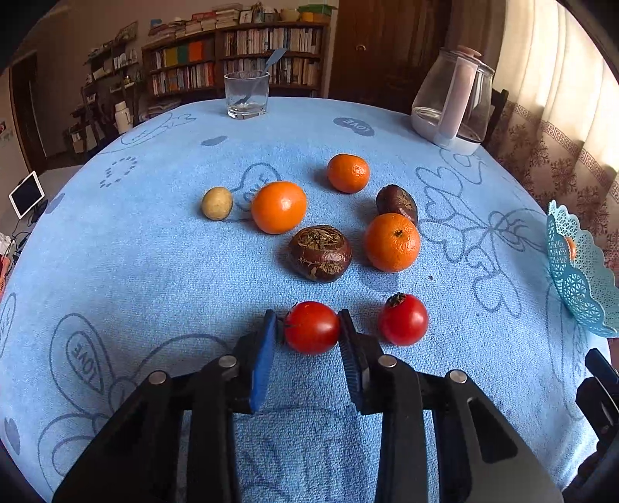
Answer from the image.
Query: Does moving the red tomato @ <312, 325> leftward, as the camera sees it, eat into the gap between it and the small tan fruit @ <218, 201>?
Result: Yes
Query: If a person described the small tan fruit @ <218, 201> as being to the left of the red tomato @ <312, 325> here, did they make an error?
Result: No
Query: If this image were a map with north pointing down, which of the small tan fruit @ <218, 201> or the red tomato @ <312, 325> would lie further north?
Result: The red tomato
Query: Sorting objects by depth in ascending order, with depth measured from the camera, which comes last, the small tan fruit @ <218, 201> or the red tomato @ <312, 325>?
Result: The small tan fruit
